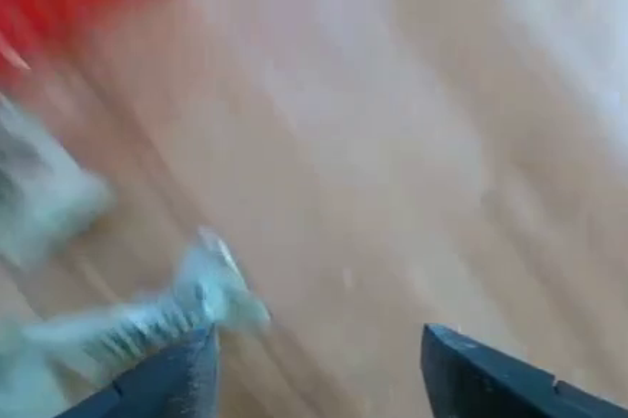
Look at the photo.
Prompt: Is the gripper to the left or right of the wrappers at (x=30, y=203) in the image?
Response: Right

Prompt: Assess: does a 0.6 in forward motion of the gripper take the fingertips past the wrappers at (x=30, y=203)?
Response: No

